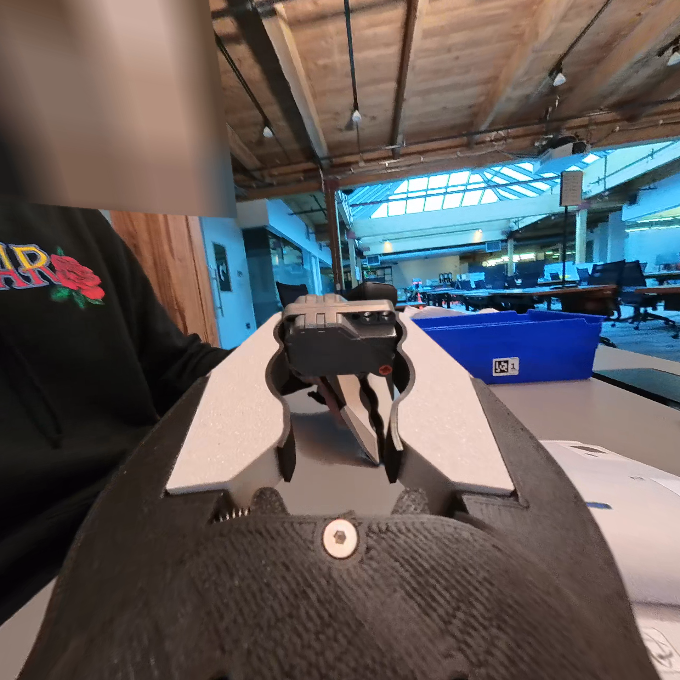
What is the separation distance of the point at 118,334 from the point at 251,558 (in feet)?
1.215

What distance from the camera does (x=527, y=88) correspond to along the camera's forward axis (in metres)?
3.850

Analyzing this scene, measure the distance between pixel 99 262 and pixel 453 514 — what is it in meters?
0.427

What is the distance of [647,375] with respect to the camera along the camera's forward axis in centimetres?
45.9

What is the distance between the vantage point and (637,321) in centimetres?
424.6

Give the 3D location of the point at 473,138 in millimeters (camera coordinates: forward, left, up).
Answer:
(4598, -2155, 3245)

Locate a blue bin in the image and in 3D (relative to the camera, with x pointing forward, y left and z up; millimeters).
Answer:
[515,347], at (464, -285, -13)

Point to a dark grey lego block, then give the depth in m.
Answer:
[338,340], 0.115 m

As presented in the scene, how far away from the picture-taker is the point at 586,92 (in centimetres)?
381.0

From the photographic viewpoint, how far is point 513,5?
2711 millimetres

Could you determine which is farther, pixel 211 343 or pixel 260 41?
pixel 260 41

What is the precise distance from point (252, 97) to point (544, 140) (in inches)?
173.99

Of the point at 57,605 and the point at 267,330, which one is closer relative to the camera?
the point at 57,605

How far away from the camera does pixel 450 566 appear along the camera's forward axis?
46 mm

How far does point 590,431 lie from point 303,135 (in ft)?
17.835

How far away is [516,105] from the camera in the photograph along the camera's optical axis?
13.729 feet

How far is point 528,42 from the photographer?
2955 millimetres

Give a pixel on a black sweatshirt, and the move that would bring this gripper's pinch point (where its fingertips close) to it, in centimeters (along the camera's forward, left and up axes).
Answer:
(73, 349), offset (12.7, 26.1, -2.4)

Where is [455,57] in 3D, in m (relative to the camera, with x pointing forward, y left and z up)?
(3.255, -1.315, 3.219)

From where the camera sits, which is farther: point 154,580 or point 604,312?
point 604,312
